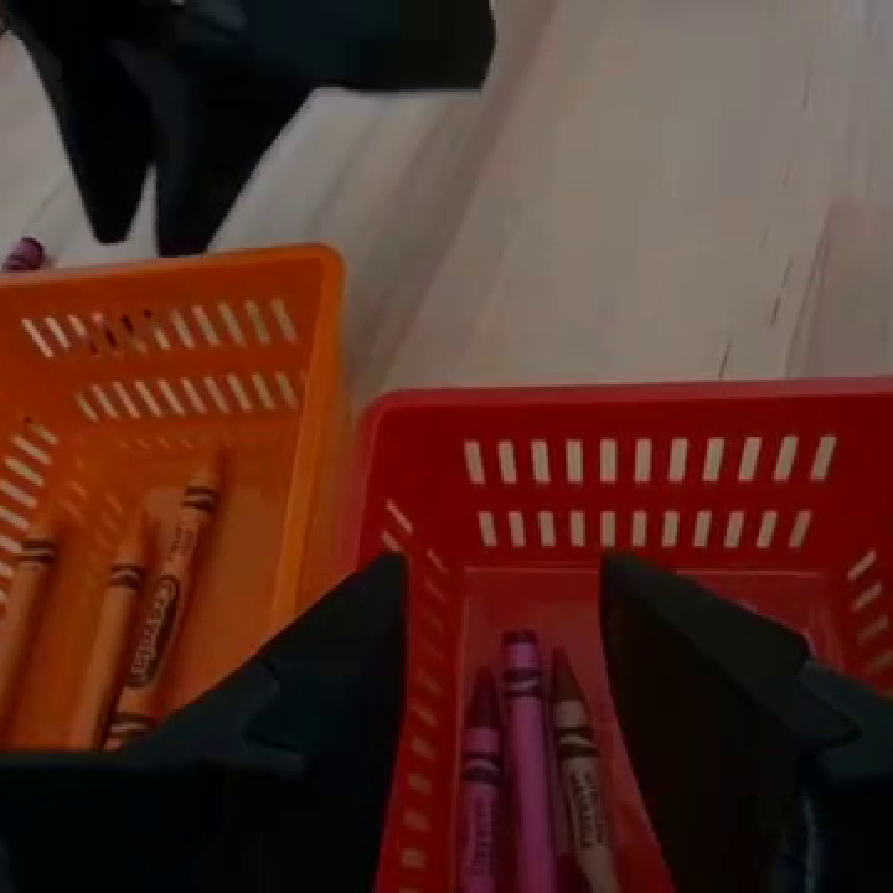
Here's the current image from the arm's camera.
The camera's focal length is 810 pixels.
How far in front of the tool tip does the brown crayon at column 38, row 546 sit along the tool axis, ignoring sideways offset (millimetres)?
About 98 mm.
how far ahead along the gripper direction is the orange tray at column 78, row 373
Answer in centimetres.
About 12.0 cm.
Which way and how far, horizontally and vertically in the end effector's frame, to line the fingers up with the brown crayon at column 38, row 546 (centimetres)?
Left by 12.1 cm / down by 4.2 cm.
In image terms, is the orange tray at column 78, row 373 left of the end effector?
Yes.
